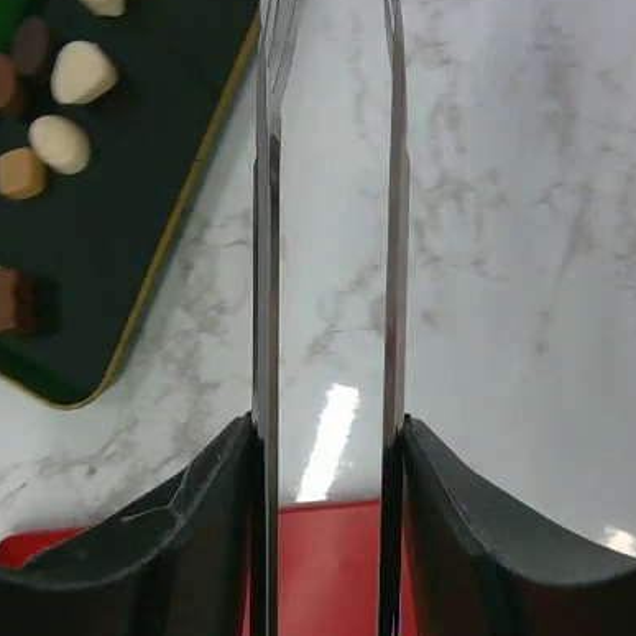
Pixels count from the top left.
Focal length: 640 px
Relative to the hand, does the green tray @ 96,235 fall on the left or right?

Left.

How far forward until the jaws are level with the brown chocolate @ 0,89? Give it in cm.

Approximately 26.8 centimetres.

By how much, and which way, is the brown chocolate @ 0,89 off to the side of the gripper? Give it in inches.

7.4 inches left.

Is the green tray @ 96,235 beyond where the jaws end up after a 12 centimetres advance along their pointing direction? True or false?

True.

